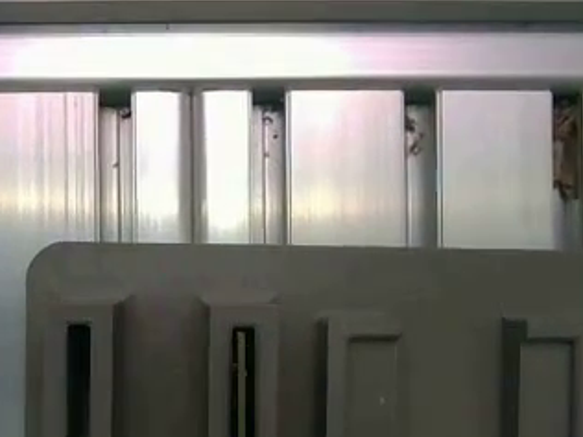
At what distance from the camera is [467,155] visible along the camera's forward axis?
20.2cm

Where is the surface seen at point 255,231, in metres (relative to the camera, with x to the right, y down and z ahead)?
(-0.010, 0.004, 0.192)

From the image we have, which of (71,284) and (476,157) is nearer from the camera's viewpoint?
(71,284)

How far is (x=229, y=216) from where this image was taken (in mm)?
191

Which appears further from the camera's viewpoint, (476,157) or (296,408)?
(476,157)

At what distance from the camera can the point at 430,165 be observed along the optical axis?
20.1 centimetres

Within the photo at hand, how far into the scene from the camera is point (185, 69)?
0.193 meters

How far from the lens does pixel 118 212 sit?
18.9 cm

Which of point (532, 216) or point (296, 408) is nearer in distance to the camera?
point (296, 408)

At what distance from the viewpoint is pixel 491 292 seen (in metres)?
0.191

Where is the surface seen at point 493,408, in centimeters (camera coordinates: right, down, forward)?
(5.1, 4.8, 18.8)

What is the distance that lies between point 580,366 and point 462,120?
0.069m

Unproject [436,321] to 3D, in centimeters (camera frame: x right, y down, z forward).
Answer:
(3.6, 2.6, 18.8)

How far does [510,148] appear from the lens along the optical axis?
8.03 inches

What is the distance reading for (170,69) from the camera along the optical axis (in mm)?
192

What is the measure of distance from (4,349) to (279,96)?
9.7 cm

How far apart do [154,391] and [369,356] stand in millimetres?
53

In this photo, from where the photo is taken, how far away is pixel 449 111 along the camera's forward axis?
20.3cm

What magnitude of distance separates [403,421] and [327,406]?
2.4 cm

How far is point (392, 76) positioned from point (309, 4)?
0.094ft

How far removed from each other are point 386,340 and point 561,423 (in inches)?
1.87
